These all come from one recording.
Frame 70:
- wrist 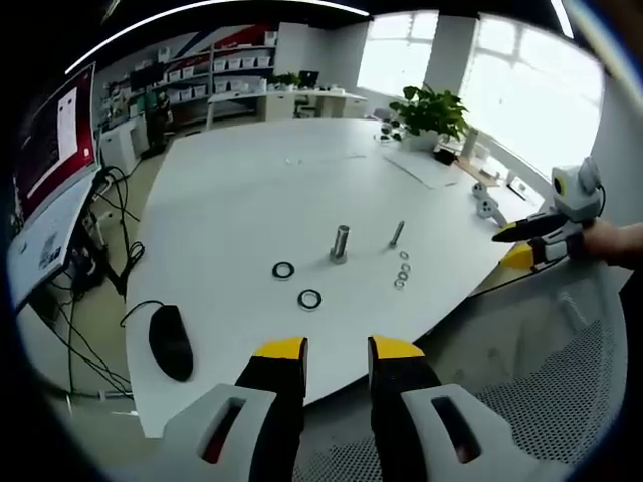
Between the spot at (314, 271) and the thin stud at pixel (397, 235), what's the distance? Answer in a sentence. A straight line from the spot at (314, 271) to the thin stud at pixel (397, 235) would be 16.7 cm long.
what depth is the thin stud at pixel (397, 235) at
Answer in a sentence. The z-distance from the camera to the thin stud at pixel (397, 235) is 38.6 cm.
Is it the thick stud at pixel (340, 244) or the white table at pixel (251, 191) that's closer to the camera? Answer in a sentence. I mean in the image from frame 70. Out of the thick stud at pixel (340, 244) and the white table at pixel (251, 191), closest to the camera is the thick stud.
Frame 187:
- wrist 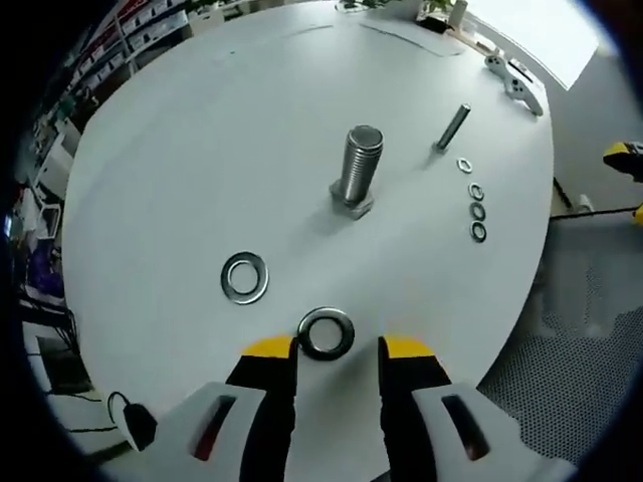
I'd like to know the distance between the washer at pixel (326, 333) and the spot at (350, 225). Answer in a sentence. Between the washer at pixel (326, 333) and the spot at (350, 225), the distance is 7.8 cm.
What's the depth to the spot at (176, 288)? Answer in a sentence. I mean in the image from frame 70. The distance between the lens and the spot at (176, 288) is 27.2 cm.
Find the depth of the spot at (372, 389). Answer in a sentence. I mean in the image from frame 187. Measured from the camera, the spot at (372, 389) is 12.1 cm away.
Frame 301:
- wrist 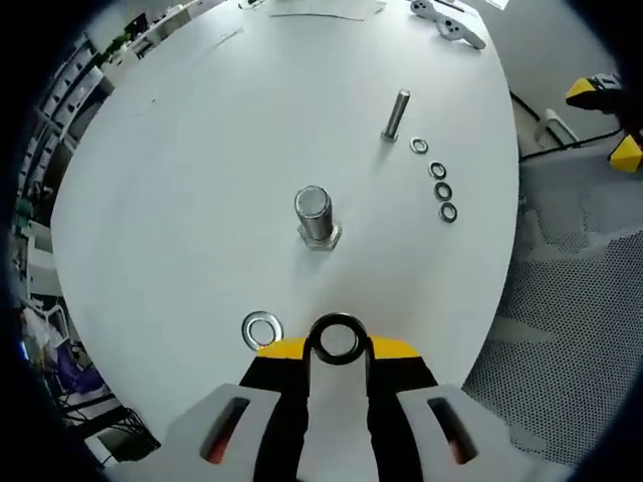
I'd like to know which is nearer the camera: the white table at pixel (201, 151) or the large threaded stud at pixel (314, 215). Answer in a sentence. From the camera's viewpoint, the closer of the white table at pixel (201, 151) and the large threaded stud at pixel (314, 215) is the large threaded stud.
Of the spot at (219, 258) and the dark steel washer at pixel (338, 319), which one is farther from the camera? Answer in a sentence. Ranking the dark steel washer at pixel (338, 319) and the spot at (219, 258) by depth, the farther comes out as the spot at (219, 258).
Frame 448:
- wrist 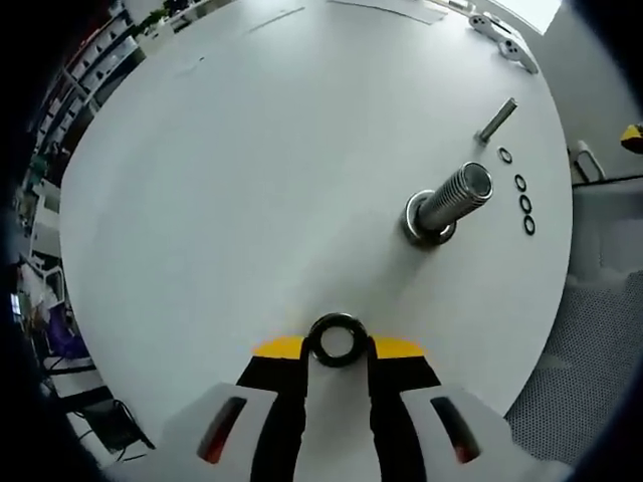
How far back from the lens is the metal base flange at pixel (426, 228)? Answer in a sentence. The image puts the metal base flange at pixel (426, 228) at a depth of 12.3 cm.
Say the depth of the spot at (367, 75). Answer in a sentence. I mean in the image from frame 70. The spot at (367, 75) lies at roughly 311.6 cm from the camera.
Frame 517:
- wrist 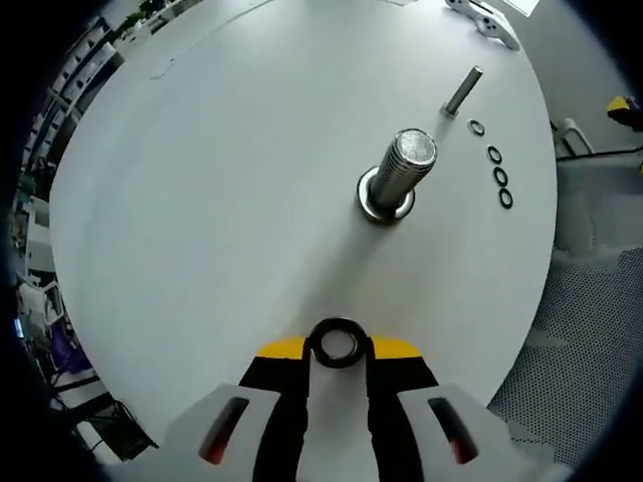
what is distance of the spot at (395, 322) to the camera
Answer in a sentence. Seen from the camera, the spot at (395, 322) lies at a depth of 12.9 cm.
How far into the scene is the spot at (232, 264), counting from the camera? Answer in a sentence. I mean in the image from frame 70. Looking through the camera, the spot at (232, 264) is about 32.6 cm away.
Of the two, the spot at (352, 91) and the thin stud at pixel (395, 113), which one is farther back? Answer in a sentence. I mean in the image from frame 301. Out of the spot at (352, 91) and the thin stud at pixel (395, 113), the one further from the camera is the spot at (352, 91).
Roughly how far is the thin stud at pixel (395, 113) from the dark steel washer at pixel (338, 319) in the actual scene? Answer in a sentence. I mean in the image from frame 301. The straight-line distance between the thin stud at pixel (395, 113) and the dark steel washer at pixel (338, 319) is 16.9 cm.
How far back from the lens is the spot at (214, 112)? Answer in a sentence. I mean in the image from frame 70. The distance from the camera to the spot at (214, 112) is 371.0 cm.
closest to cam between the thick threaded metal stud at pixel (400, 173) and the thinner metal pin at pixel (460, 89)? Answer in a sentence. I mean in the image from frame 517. The thick threaded metal stud at pixel (400, 173) and the thinner metal pin at pixel (460, 89) differ in depth, and the closer of them is the thick threaded metal stud.
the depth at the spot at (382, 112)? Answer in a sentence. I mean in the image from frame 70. The distance from the camera to the spot at (382, 112) comes out to 287.4 cm.
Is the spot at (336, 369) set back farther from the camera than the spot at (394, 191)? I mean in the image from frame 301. no
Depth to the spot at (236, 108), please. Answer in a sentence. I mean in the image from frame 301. The distance from the camera to the spot at (236, 108) comes out to 19.8 cm.
